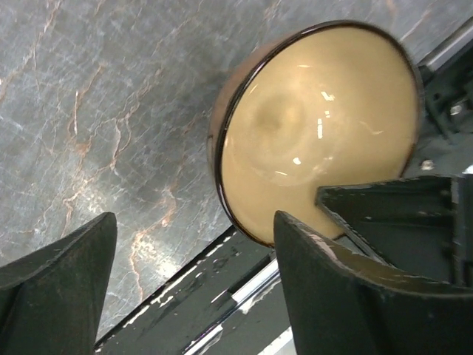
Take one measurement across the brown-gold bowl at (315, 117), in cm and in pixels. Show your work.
True size ≈ 12.2 cm
Opposite edges: (227, 213), (396, 41)
Size in pixels = √((396 - 227)² + (213 - 41)²) = 241 px
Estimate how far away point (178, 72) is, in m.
0.260
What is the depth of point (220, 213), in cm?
28.5
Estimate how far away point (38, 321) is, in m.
0.075
